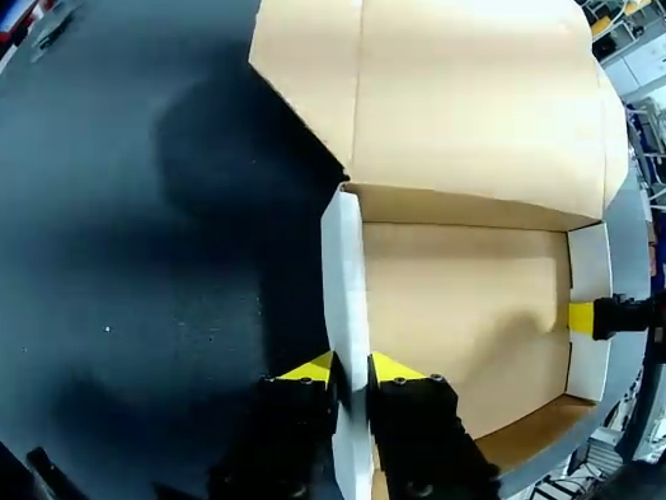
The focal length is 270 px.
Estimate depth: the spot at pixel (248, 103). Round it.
About 12 cm.
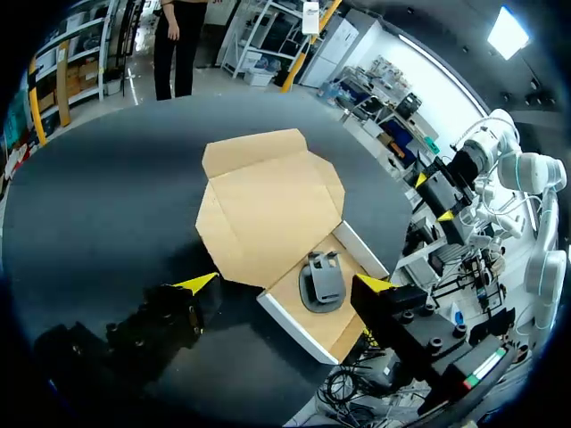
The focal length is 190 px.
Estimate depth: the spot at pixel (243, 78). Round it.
About 249 cm.
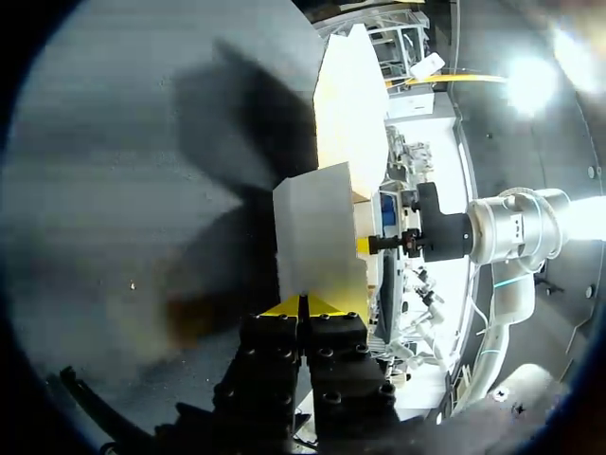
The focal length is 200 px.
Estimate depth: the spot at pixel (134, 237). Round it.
About 6 cm.
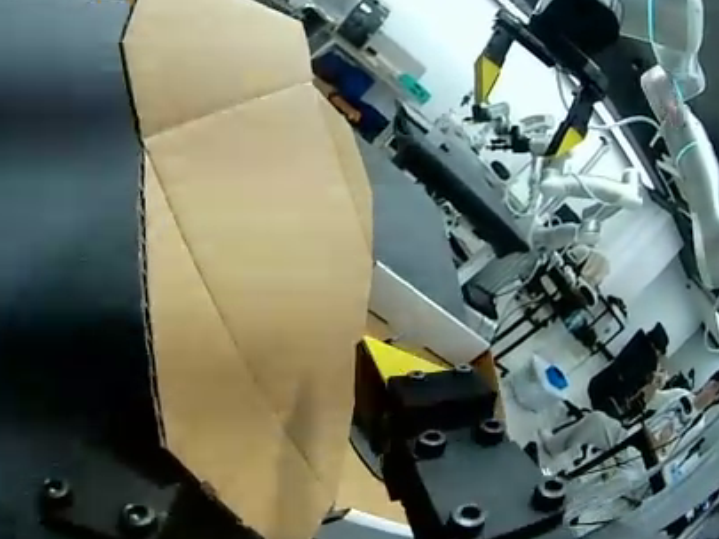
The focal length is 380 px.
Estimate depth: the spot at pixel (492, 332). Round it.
About 194 cm.
